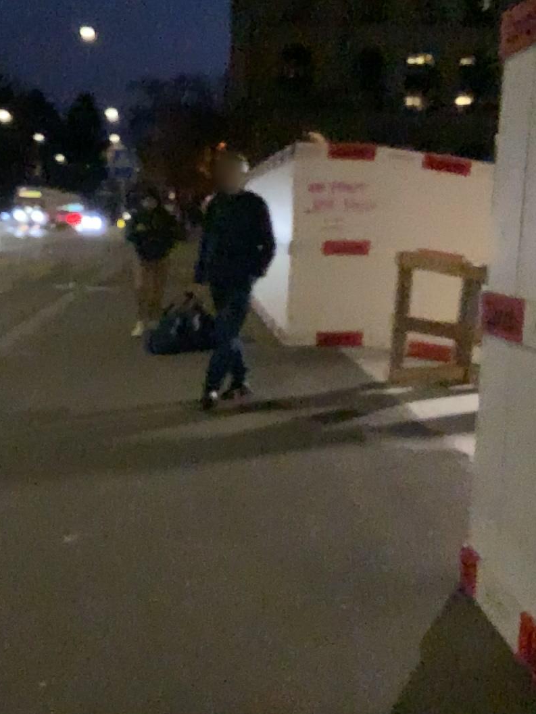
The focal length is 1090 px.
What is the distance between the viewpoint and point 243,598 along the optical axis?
3889 millimetres

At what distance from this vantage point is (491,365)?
372 centimetres

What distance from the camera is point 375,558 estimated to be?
4.39 m

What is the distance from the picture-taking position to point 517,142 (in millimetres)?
3527

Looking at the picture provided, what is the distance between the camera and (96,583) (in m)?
3.98

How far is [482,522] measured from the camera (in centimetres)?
376

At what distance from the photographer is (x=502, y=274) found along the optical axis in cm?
362
